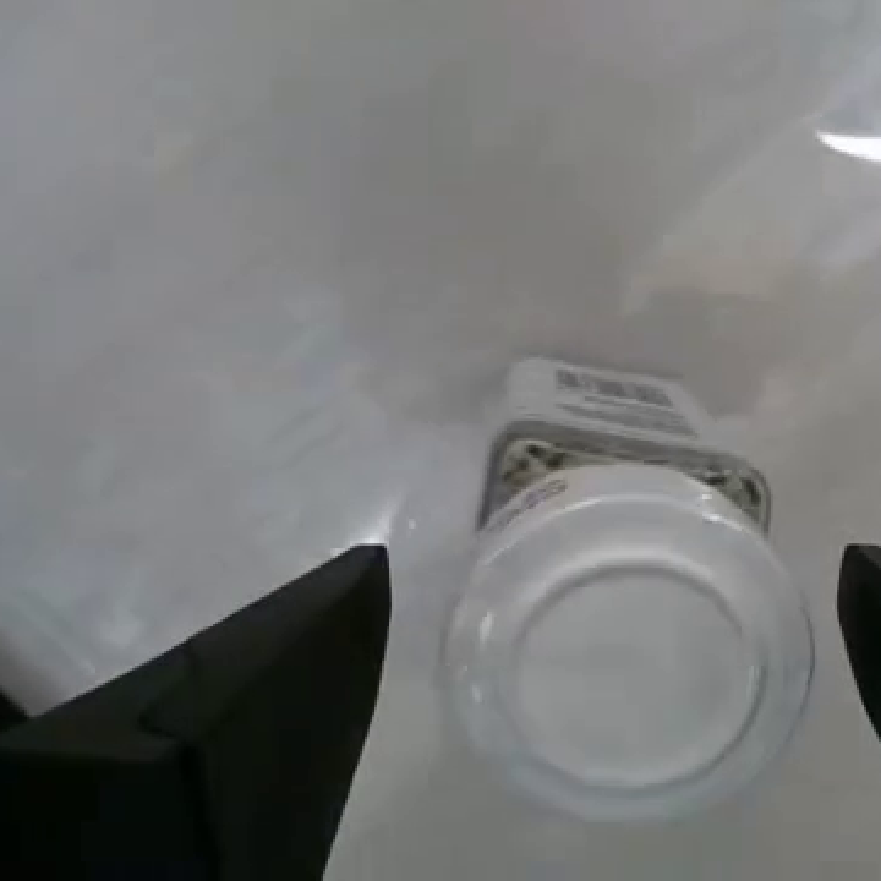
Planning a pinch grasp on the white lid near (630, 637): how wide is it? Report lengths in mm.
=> 44 mm
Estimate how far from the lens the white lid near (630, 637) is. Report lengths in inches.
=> 3.7 in
